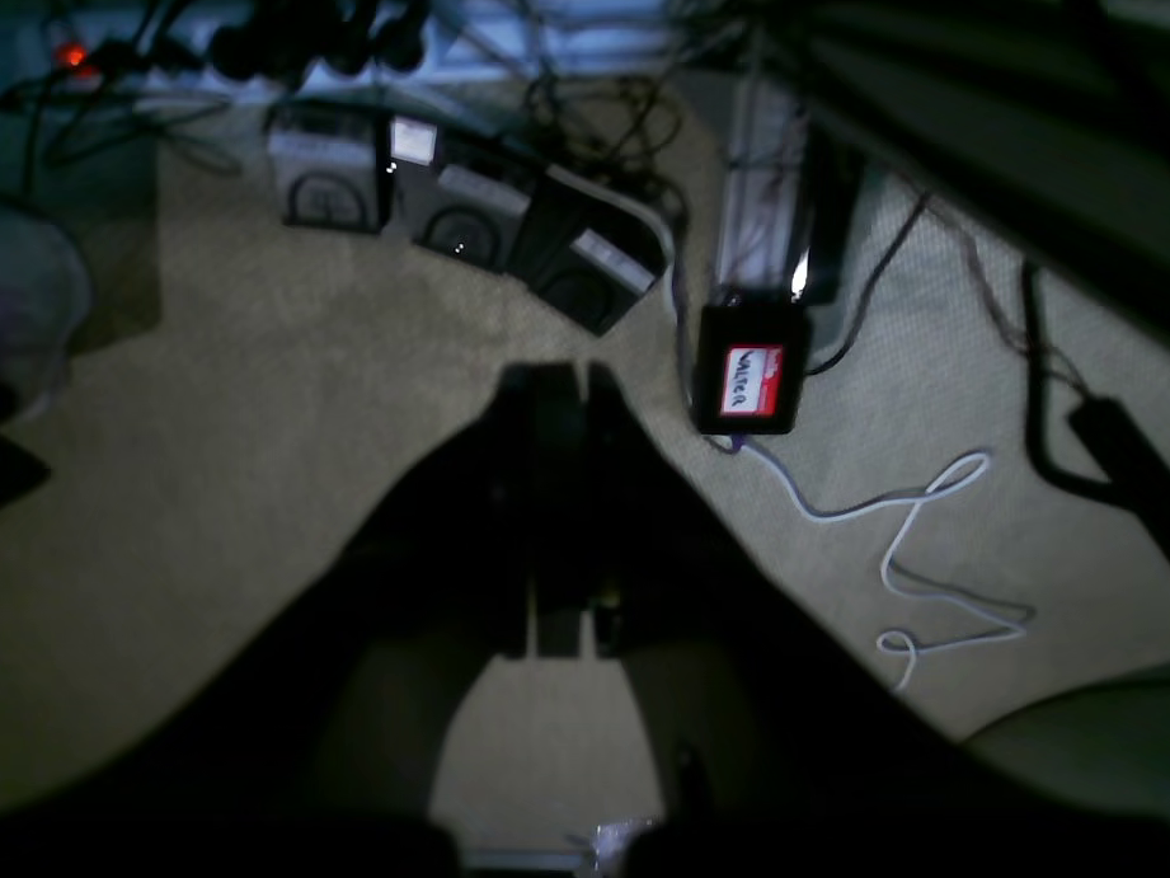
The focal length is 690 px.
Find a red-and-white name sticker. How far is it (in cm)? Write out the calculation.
Position in the image: (756, 360)
Opposite edges: (749, 416), (753, 346)
Size in pixels = √((753 - 749)² + (416 - 346)²) = 70 px
Real size ≈ 6.6 cm
Distance from the camera = focal length × real size / size in pixels = 690 × 6.6 / 70 = 65.1 cm
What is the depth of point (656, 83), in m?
0.515
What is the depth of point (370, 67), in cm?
43.3
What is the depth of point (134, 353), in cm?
67.1
